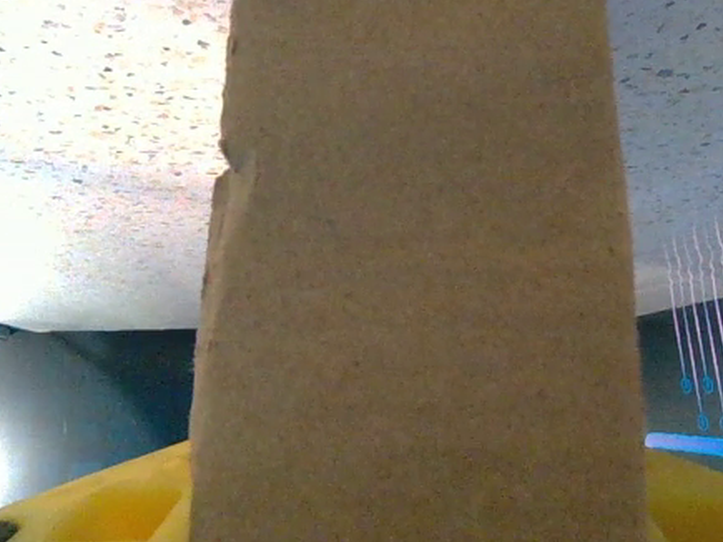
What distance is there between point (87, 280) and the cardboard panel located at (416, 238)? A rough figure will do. 16 inches
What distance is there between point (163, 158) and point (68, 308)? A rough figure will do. 16 inches
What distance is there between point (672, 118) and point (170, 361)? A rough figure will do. 29 inches
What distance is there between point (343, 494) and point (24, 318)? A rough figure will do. 25 inches
